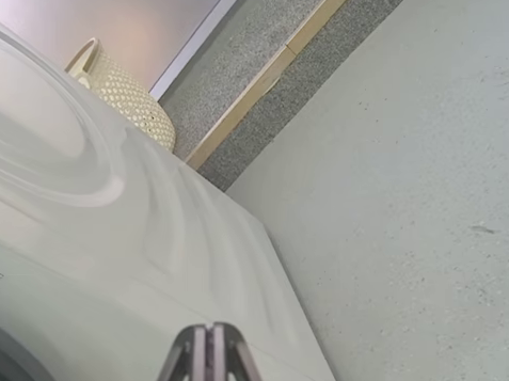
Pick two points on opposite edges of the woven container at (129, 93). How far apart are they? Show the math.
True size ≈ 24.5 cm
Opposite edges: (78, 52), (173, 129)
Size in pixels = √((173 − 78)² + (129 − 52)²) = 122 px
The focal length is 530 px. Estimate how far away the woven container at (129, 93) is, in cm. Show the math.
Depth = focal length × true size / size in pixels = 530 × 24.5 / 122 = 106.4 cm
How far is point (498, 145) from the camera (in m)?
0.681
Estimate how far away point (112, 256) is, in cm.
47.9
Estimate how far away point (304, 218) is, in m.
0.911
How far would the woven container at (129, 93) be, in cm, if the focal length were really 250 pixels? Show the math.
Depth = focal length × true size / size in pixels = 250 × 24.5 / 122 = 50.2 cm
